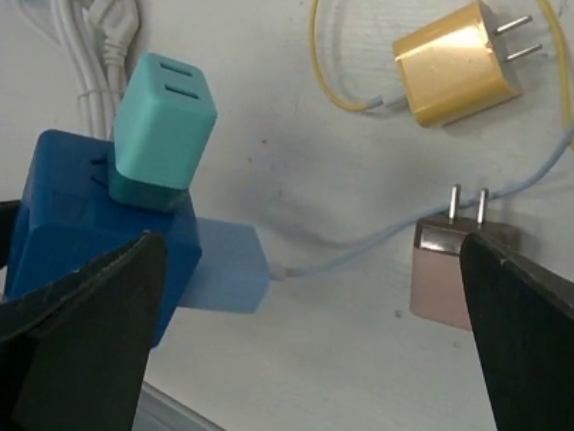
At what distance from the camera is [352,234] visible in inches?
11.60

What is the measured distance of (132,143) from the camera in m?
0.190

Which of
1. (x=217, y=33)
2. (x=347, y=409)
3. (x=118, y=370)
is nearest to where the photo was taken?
(x=118, y=370)

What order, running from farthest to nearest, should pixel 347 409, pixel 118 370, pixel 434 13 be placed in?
1. pixel 347 409
2. pixel 434 13
3. pixel 118 370

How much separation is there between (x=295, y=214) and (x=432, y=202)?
0.273 ft

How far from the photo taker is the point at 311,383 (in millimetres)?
321

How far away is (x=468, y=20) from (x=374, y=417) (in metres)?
0.203

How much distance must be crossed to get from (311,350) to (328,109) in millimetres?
135

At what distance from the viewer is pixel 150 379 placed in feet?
1.342

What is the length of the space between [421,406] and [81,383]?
21.6 cm

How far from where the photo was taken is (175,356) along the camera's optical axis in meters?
0.391

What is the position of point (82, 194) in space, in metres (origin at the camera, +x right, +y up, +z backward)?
(-0.071, 0.007, -0.197)

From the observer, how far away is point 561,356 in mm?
86

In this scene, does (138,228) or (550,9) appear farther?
(550,9)

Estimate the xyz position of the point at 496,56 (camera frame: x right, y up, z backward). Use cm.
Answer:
(8.4, 6.4, -21.5)

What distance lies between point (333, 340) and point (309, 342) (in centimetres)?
1.6

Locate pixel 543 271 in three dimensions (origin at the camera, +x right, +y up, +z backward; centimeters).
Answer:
(5.2, -1.1, -11.0)

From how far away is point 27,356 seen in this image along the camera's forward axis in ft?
0.273

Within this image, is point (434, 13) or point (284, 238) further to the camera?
point (284, 238)

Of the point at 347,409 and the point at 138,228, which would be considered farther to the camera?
the point at 347,409

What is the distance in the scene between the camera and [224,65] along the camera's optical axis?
339 millimetres

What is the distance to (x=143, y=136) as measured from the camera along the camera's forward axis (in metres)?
0.188

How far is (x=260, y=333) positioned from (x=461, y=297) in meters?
0.143
